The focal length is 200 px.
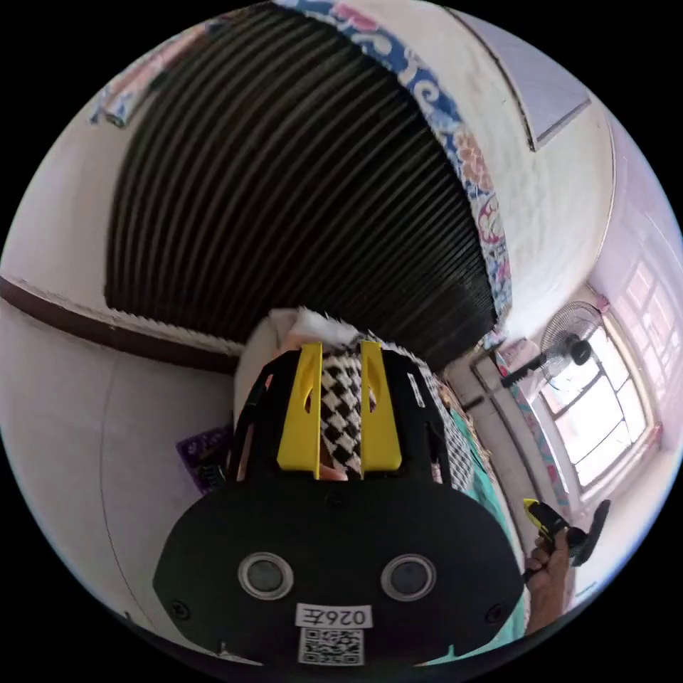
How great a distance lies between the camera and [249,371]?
474 millimetres

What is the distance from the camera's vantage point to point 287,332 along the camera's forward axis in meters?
0.469

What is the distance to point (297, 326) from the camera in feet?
1.550

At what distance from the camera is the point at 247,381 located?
1.534 ft

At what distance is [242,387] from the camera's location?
1.593ft
